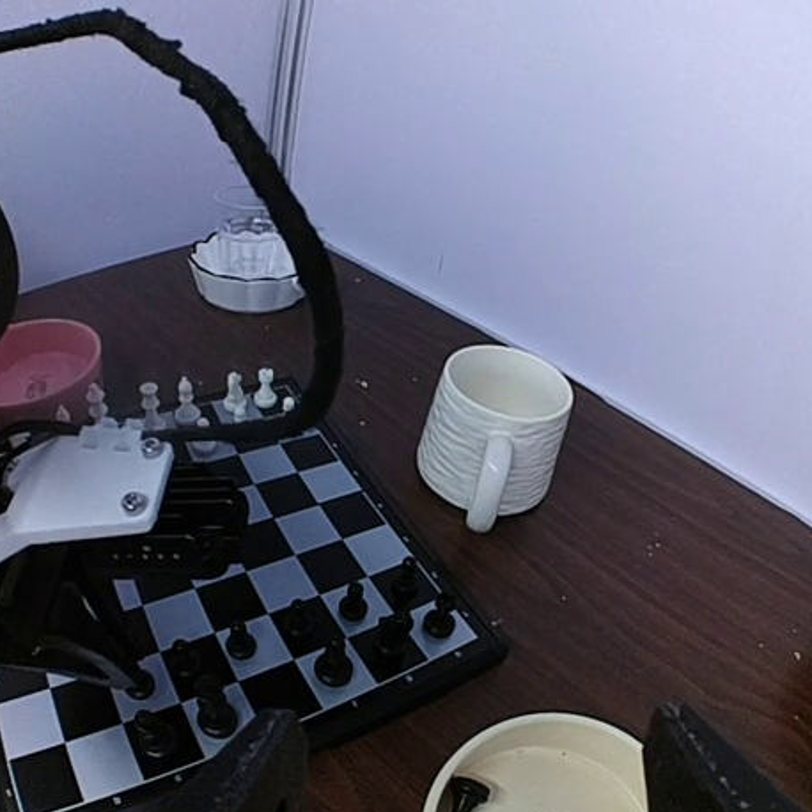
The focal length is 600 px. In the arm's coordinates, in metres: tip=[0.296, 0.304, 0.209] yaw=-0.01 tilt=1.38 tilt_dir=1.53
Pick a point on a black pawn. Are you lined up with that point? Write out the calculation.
Black pawn: pixel (334, 663)
Where the gripper would land, going straight down: below the image
Error right in the image ≈ -0.038 m
Error up in the image ≈ 0.114 m
Image right, in the arm's axes = (cos(yaw), sin(yaw)) = (cos(-0.01), sin(-0.01)) = (1.000, -0.010)
Image up, in the arm's axes = (-sin(yaw), cos(yaw)) = (0.010, 1.000)
Move = error right × image right + error up × image up = -0.038 × (1.000, -0.010) + 0.114 × (0.010, 1.000) = (-0.037, 0.114) m
New position = tip + move = (0.296, 0.304) + (-0.037, 0.114) = (0.259, 0.418) m
Distance to move = √((-0.037)² + 0.114²) = 0.120 m
Lined up (within 0.02 m)? 0.120 ≥ 0.02, so no
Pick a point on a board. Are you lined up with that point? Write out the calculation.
Board: pixel (73, 779)
Where the gripper would land, going straight down: below the image
Error right in the image ≈ -0.150 m
Error up in the image ≈ 0.025 m
Image right, in the arm's axes = (cos(yaw), sin(yaw)) = (cos(-0.01), sin(-0.01)) = (1.000, -0.010)
Image up, in the arm's axes = (-sin(yaw), cos(yaw)) = (0.010, 1.000)
Move = error right × image right + error up × image up = -0.150 × (1.000, -0.010) + 0.025 × (0.010, 1.000) = (-0.150, 0.027) m
New position = tip + move = (0.296, 0.304) + (-0.150, 0.027) = (0.146, 0.331) m
Distance to move = √((-0.150)² + 0.027²) = 0.152 m
Lined up (within 0.02 m)? 0.152 ≥ 0.02, so no
